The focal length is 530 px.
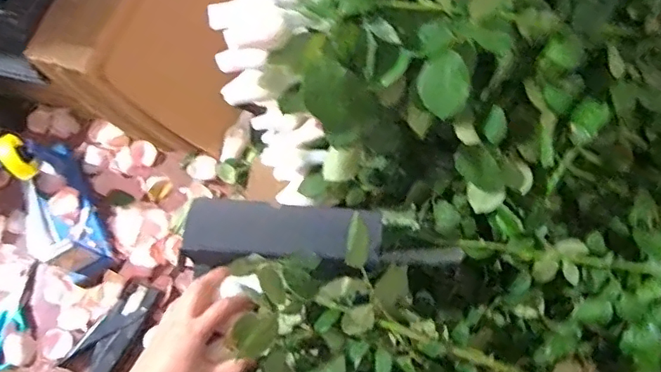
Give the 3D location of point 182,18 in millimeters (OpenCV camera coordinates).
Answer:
(-192, -220, 717)

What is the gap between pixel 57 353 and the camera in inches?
28.83

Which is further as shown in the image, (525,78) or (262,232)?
(262,232)

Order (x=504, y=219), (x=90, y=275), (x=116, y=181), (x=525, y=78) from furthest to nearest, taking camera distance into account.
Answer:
(x=116, y=181)
(x=90, y=275)
(x=504, y=219)
(x=525, y=78)

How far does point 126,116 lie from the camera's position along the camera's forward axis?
75.1 cm

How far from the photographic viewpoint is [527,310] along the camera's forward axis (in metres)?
0.619

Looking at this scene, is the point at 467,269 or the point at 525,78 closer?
the point at 525,78

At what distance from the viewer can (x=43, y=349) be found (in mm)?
731

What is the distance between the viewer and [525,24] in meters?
0.482

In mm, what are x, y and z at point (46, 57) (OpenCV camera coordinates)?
(-329, -150, 646)

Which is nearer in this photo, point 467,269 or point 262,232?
point 262,232

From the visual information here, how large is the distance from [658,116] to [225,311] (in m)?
0.496

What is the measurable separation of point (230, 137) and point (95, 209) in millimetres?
208

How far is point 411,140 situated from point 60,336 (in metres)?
0.532

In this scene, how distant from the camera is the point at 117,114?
2.506 ft

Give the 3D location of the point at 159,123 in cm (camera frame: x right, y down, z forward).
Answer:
(-23.5, -8.7, 75.6)

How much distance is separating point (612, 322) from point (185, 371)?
486 millimetres

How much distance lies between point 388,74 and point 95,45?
1.298 feet

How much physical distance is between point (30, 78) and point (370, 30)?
48.9 cm

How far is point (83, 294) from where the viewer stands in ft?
2.421

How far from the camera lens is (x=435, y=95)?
1.442ft

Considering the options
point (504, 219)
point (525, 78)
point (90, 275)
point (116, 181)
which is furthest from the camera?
point (116, 181)

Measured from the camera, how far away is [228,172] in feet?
2.578
